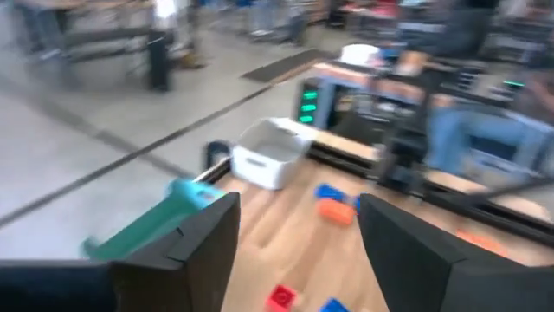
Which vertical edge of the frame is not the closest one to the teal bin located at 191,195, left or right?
right

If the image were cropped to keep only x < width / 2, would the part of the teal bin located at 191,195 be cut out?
no

